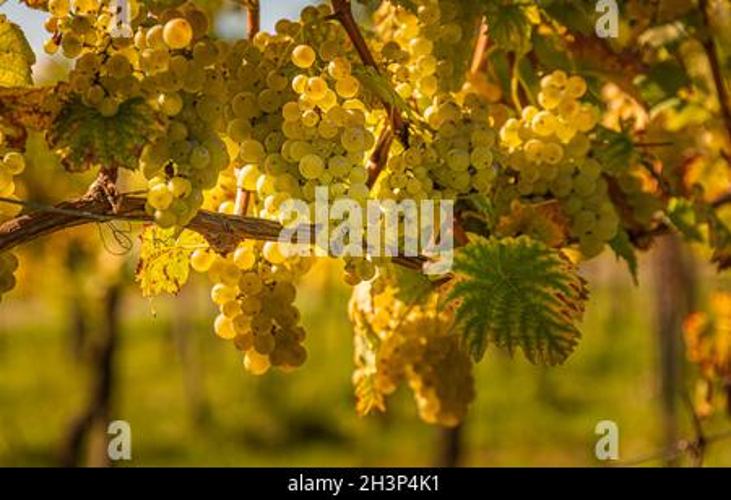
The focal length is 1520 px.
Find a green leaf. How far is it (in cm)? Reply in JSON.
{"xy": [519, 299], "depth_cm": 94.6}
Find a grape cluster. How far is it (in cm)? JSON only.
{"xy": [301, 122], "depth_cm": 91.9}
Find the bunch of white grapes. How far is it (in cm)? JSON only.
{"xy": [561, 161], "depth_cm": 108.2}
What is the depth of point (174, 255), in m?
1.003
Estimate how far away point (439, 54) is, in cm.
104.4
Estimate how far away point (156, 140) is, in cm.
86.9
